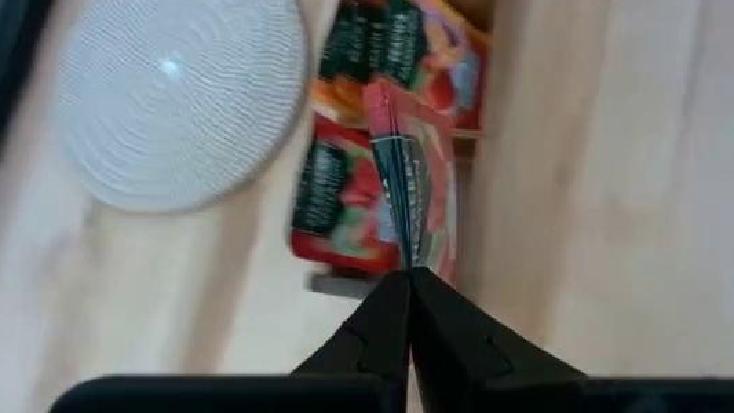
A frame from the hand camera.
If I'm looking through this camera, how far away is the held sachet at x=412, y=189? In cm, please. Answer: 12 cm
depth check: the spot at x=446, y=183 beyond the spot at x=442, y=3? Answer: no
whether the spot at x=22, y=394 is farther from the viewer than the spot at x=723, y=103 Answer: yes
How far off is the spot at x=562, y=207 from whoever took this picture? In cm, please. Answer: 24 cm
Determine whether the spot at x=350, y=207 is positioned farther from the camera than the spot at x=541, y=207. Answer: no
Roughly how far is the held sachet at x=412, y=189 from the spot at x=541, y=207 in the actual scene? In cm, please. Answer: 14 cm
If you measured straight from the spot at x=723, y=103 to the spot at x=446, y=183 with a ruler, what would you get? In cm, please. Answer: 18 cm
